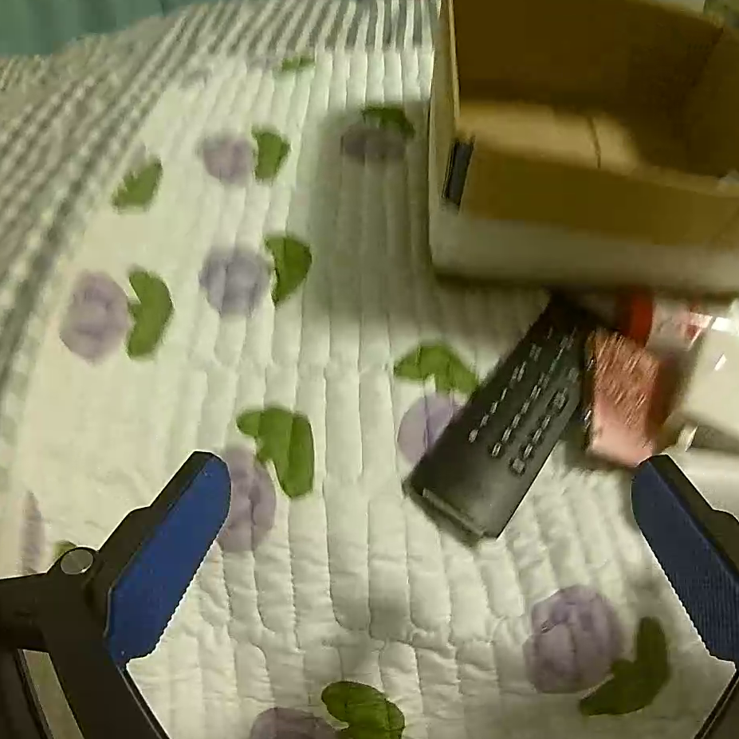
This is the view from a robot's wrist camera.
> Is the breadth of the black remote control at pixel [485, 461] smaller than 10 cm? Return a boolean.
True
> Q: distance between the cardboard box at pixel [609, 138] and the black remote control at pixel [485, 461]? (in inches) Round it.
The estimated distance from the black remote control at pixel [485, 461] to the cardboard box at pixel [609, 138] is 11 in.
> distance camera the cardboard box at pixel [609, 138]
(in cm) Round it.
Measured from the camera, the cardboard box at pixel [609, 138] is 34 cm away.
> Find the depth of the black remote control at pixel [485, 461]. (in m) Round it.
The camera sees the black remote control at pixel [485, 461] at a depth of 0.19 m.
